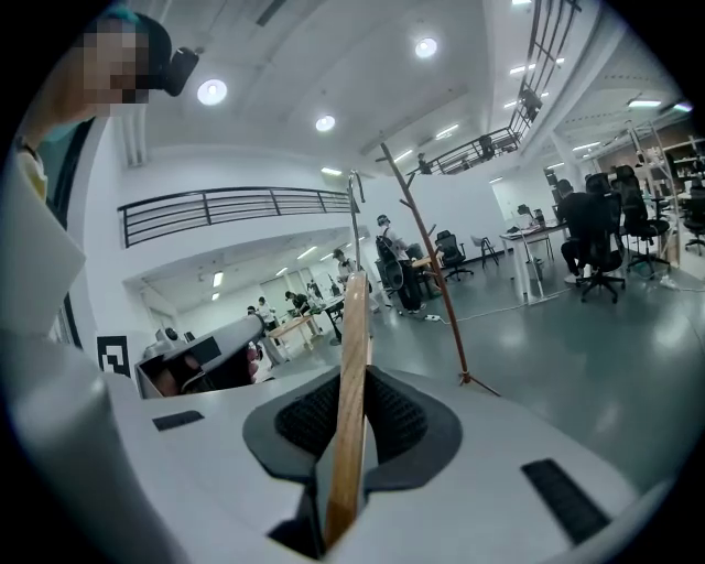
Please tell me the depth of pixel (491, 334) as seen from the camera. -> Approximately 147 cm.
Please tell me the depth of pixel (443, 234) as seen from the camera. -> Approximately 397 cm.
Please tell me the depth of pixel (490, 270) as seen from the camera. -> Approximately 312 cm.
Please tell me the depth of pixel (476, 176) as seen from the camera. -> Approximately 355 cm.
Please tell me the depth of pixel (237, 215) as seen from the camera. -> Approximately 302 cm.
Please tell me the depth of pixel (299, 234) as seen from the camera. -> Approximately 408 cm.
